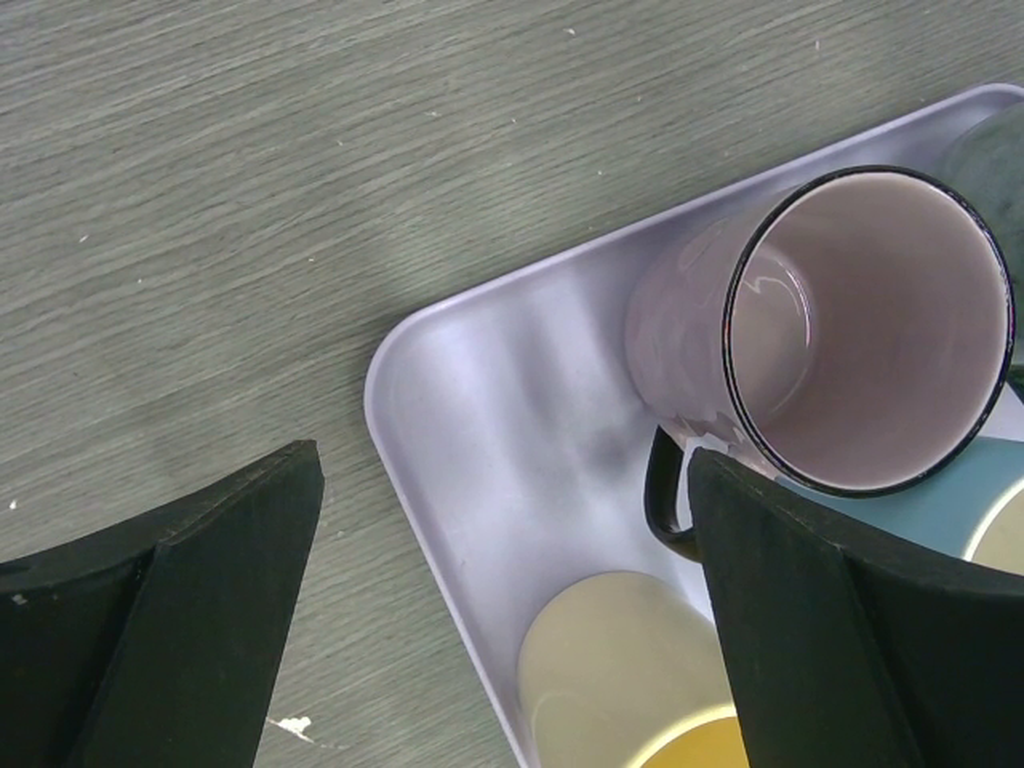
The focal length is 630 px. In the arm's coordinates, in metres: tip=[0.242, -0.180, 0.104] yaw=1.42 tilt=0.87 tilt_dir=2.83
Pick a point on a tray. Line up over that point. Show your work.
Tray: pixel (506, 416)
Where the gripper would land: (464, 425)
Error right in the image ≈ 0.016 m
Error up in the image ≈ 0.002 m
Image right, in the arm's axes = (cos(yaw), sin(yaw)) = (cos(1.42), sin(1.42)) = (0.150, 0.989)
Image up, in the arm's axes = (-sin(yaw), cos(yaw)) = (-0.989, 0.150)
Move = error right * image right + error up * image up = 0.016 * (0.150, 0.989) + 0.002 * (-0.989, 0.150) = (0.000, 0.016) m
Target = tip + move = (0.242, -0.180) + (0.000, 0.016) = (0.242, -0.164) m
Length of the move = sqrt(0.000^2 + 0.016^2) = 0.016 m
Lined up before moving (within 0.02 m)? 0.016 < 0.02, so yes
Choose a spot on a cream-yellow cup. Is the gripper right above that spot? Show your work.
Cream-yellow cup: pixel (624, 684)
Where the gripper would land: (464, 425)
Error right in the image ≈ 0.040 m
Error up in the image ≈ -0.070 m
Image right, in the arm's axes = (cos(yaw), sin(yaw)) = (cos(1.42), sin(1.42)) = (0.150, 0.989)
Image up, in the arm's axes = (-sin(yaw), cos(yaw)) = (-0.989, 0.150)
Move = error right * image right + error up * image up = 0.040 * (0.150, 0.989) + (-0.070) * (-0.989, 0.150) = (0.075, 0.029) m
Target = tip + move = (0.242, -0.180) + (0.075, 0.029) = (0.317, -0.151) m
Length of the move = sqrt(0.075^2 + 0.029^2) = 0.080 m
Lined up (within 0.02 m)? 0.080 >= 0.02, so no
